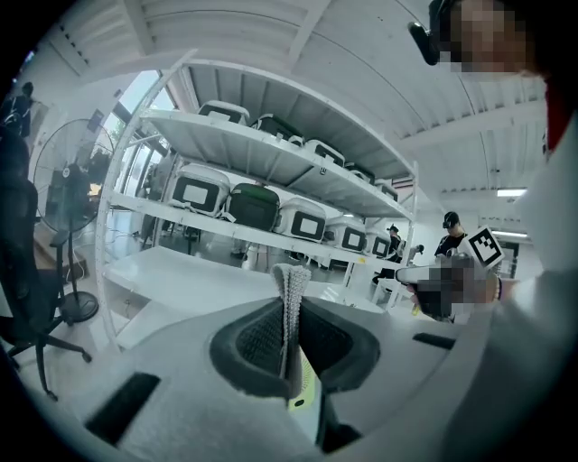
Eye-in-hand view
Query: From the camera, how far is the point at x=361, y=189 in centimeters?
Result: 73.6 cm
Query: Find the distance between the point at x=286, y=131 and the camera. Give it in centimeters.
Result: 66.7 cm
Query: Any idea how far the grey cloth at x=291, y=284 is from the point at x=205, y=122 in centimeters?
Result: 69.3 cm
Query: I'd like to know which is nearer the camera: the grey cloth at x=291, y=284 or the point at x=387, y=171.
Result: the grey cloth at x=291, y=284
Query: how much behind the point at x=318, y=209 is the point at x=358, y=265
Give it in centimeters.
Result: 58.7 cm
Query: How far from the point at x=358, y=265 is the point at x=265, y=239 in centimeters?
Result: 132.9 cm
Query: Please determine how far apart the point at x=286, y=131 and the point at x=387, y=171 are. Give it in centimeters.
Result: 108.7 cm
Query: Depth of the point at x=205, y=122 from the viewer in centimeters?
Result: 43.0 cm
